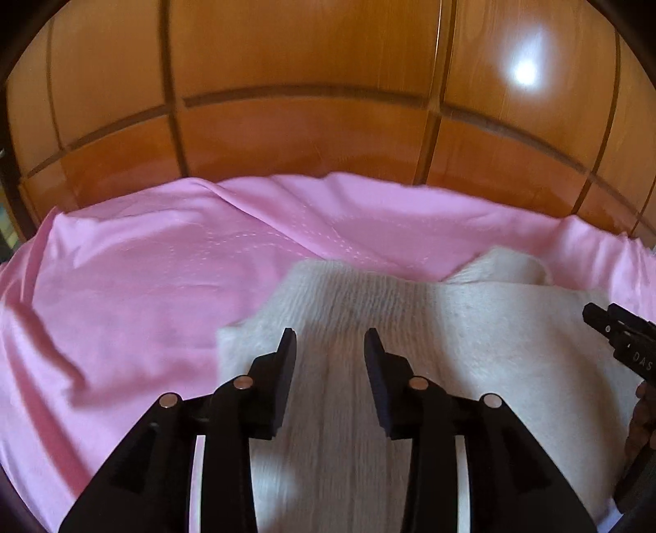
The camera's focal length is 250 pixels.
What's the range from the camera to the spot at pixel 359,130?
Seen from the camera, the spot at pixel 359,130 lies at a depth of 31.1cm.

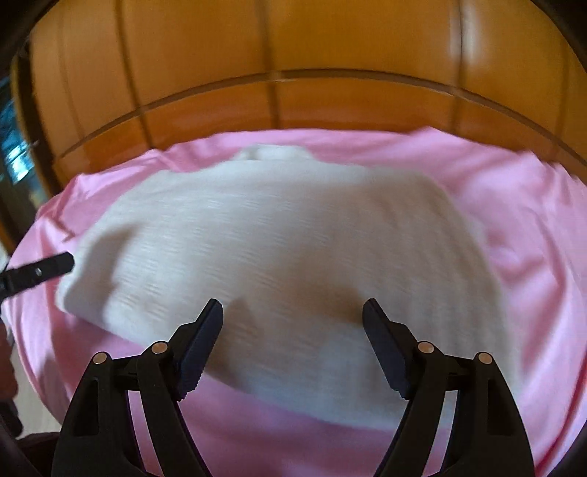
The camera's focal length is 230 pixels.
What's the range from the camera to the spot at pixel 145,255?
Seen from the camera, the spot at pixel 145,255 lies at a depth of 16.8cm.

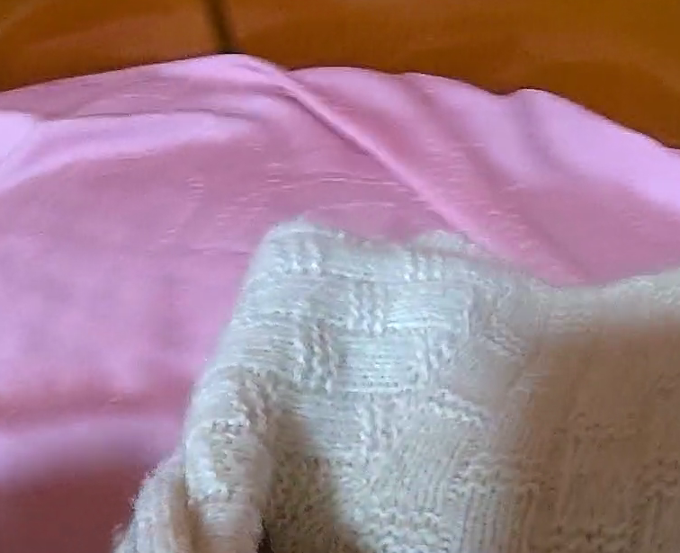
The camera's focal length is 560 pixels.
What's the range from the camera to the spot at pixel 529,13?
Seen from the camera, the spot at pixel 529,13 lies at a depth of 34.0cm.

